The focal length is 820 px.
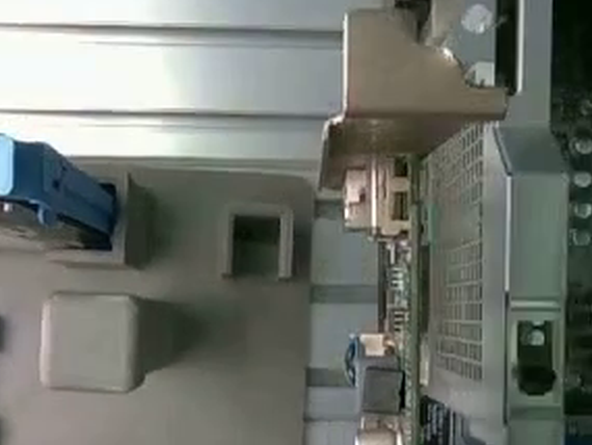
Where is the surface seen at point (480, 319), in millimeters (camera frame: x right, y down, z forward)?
(56, 29, 242)

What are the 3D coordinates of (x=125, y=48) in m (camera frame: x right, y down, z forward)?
(-0.079, -0.079, 0.396)

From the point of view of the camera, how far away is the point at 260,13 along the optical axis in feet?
1.303

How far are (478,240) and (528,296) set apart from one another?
0.037 meters

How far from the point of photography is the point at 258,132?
392 millimetres

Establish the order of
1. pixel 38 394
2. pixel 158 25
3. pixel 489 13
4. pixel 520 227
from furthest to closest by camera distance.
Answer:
pixel 158 25
pixel 38 394
pixel 489 13
pixel 520 227

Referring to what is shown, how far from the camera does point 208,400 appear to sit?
1.225 ft

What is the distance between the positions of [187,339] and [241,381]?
31 millimetres

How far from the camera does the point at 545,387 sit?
0.214 m

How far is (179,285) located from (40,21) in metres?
0.139

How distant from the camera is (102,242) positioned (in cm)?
34.2

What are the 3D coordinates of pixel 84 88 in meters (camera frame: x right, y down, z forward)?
(-0.098, -0.061, 0.394)

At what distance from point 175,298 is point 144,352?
5.27 inches

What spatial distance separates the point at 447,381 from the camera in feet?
0.951

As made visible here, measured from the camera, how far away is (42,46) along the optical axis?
0.396 metres

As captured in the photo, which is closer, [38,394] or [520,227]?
[520,227]

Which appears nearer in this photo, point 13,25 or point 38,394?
point 38,394

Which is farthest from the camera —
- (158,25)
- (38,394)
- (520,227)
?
(158,25)

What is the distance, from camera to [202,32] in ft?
1.301

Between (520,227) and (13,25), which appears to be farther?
(13,25)

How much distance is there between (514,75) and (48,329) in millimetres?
153

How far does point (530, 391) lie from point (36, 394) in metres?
0.243

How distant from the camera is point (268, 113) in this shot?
0.392 metres
